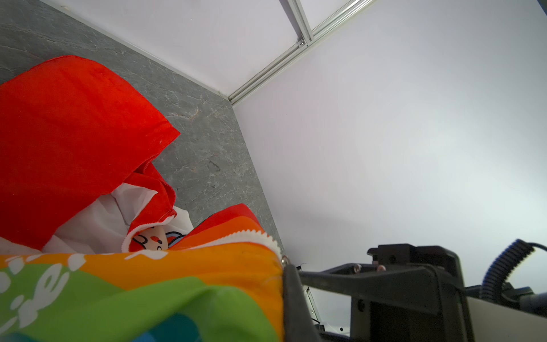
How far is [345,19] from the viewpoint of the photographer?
0.686 meters

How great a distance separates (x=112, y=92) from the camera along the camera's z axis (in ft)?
1.103

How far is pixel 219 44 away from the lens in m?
0.608

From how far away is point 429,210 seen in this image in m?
0.607

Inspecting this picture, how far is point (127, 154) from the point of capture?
1.099 feet

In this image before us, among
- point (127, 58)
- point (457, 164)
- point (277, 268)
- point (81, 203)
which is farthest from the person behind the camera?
point (457, 164)

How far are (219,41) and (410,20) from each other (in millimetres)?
621

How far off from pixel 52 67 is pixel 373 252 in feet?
1.537

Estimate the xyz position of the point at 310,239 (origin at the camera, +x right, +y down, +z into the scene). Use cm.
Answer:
(13.1, 25.7, 74.4)

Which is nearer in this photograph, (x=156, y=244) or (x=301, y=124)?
(x=156, y=244)

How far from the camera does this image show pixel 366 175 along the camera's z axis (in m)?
0.675

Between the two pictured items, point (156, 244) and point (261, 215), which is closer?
point (156, 244)

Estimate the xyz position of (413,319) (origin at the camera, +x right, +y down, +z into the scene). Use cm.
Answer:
(7.9, 8.2, 11.1)

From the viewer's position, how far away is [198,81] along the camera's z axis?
0.672m

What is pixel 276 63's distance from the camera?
0.783m

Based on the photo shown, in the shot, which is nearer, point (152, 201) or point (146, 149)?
point (152, 201)

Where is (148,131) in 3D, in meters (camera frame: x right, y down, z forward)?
(-0.267, -0.071, 0.397)

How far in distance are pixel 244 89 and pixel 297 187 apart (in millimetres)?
457

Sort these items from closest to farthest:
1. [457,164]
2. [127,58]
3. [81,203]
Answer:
[81,203], [127,58], [457,164]

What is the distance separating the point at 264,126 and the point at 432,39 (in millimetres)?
620

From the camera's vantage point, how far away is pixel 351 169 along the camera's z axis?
692mm

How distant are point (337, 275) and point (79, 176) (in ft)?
1.116

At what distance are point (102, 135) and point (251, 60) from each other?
561 millimetres
